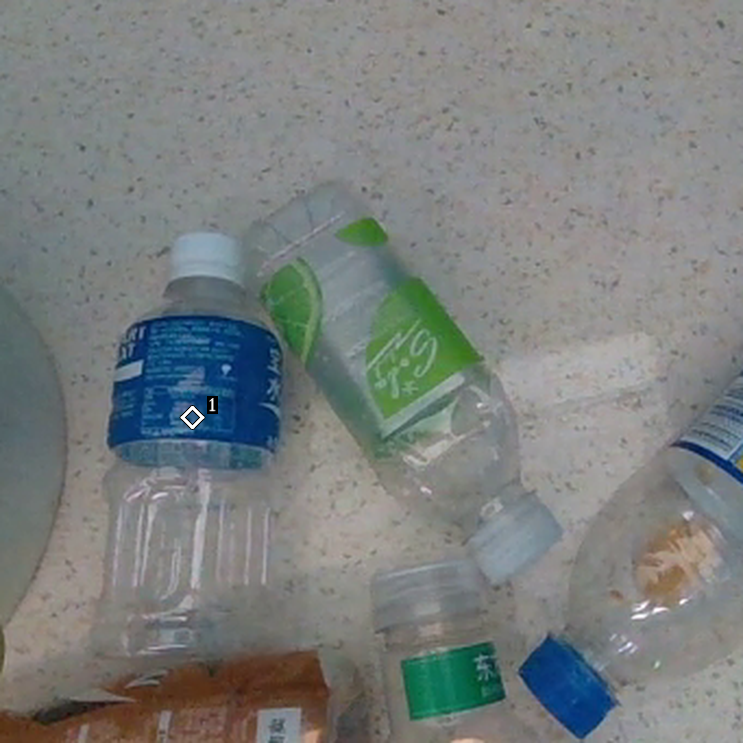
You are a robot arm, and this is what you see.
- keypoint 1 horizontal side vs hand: left
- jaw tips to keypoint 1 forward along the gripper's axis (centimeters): 18.0
